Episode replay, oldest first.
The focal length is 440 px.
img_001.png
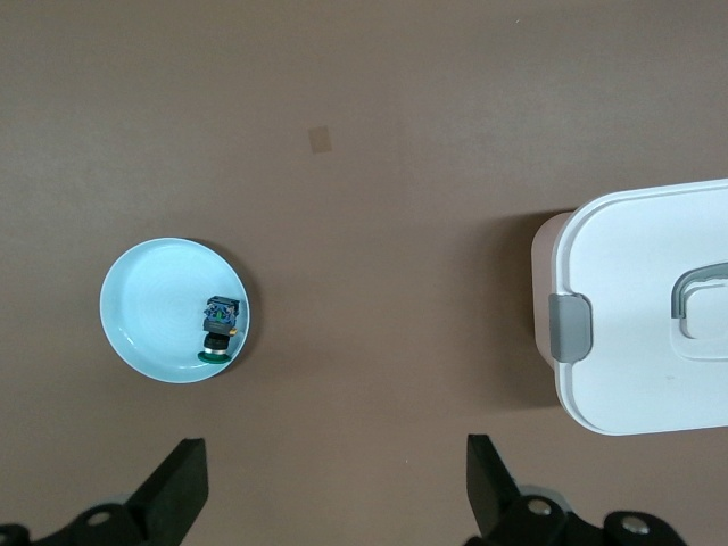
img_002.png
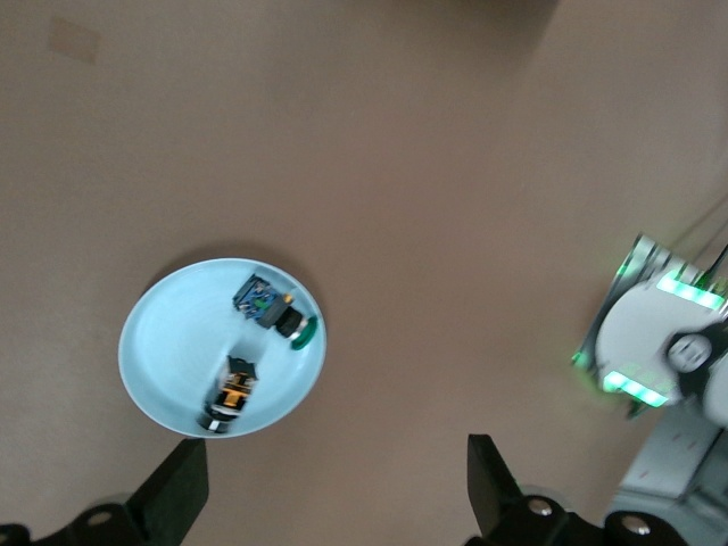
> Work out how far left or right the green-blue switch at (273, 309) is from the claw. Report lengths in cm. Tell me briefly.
About 7.6 cm left, I think.
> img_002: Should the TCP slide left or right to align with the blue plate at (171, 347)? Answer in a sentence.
The answer is left.
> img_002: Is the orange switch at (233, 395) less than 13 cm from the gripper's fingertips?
no
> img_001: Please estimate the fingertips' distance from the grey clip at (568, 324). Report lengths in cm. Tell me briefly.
31.0 cm, roughly.
